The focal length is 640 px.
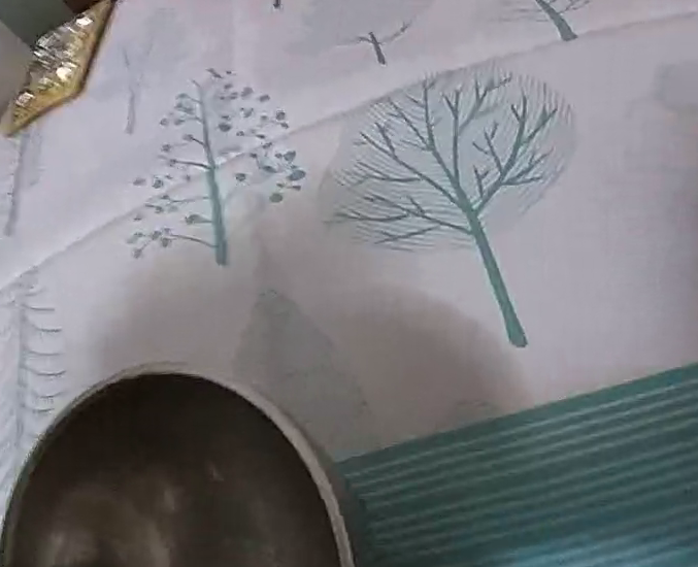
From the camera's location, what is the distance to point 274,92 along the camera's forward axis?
28.5 centimetres

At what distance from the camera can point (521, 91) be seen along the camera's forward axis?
0.232 meters

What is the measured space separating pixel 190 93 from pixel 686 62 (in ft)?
0.758

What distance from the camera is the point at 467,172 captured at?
222 millimetres

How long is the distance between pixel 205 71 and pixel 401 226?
0.165 metres

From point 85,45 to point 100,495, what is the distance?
0.352 m

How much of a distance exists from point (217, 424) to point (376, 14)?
22.4 centimetres

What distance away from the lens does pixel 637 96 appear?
0.698ft

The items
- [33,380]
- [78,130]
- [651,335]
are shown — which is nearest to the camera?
[651,335]

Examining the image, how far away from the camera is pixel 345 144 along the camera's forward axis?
250 mm

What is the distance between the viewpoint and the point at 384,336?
201mm

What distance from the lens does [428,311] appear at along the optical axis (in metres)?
0.199

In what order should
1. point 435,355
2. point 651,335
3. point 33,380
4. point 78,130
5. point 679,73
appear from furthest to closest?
point 78,130
point 33,380
point 679,73
point 435,355
point 651,335

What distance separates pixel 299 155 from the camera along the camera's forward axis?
257 millimetres

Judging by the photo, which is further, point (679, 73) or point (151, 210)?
point (151, 210)

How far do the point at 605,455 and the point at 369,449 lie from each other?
7.0 centimetres

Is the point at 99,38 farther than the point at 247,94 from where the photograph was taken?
Yes

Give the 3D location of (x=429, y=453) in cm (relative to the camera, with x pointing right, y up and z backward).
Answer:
(2.3, -4.9, -17.7)

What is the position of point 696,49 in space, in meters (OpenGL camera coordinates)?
(0.135, 0.103, -0.215)

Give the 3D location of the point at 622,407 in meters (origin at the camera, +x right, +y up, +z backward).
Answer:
(0.077, -0.032, -0.163)

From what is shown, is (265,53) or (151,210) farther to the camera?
(265,53)

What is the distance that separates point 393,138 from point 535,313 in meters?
0.094

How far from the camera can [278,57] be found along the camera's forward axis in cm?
29.9
